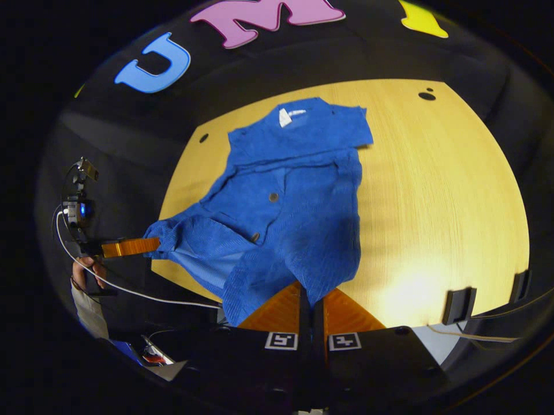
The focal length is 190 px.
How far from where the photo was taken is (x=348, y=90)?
44.7 cm

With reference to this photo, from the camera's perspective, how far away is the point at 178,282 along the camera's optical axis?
50.1 cm

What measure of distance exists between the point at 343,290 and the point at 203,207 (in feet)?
1.427

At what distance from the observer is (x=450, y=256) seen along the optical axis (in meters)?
0.194

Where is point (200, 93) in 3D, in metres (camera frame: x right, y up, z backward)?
(-0.323, 0.506, -0.554)

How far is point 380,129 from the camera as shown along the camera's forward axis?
1.143ft

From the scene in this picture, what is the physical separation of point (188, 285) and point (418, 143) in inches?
29.03

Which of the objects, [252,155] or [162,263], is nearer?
[252,155]

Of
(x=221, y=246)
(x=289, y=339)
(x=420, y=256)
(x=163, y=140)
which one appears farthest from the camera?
(x=163, y=140)

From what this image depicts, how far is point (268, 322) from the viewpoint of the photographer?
8.3 cm

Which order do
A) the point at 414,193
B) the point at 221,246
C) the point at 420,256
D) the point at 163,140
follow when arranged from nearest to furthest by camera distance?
the point at 420,256
the point at 414,193
the point at 221,246
the point at 163,140

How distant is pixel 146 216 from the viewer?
0.890 metres

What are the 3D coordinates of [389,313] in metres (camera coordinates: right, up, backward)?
(0.180, -0.202, -0.217)

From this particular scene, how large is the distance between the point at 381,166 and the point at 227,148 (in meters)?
0.487

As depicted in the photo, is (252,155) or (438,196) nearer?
(438,196)

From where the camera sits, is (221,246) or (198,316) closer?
(221,246)

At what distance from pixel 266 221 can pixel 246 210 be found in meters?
0.071

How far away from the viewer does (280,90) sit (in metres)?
0.562

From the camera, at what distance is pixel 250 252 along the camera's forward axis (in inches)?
13.26

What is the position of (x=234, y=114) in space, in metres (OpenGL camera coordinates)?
(-0.198, 0.449, -0.687)

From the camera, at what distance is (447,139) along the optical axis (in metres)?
0.253

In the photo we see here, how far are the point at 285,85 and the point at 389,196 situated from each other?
0.567 meters

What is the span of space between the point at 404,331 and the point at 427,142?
0.420m
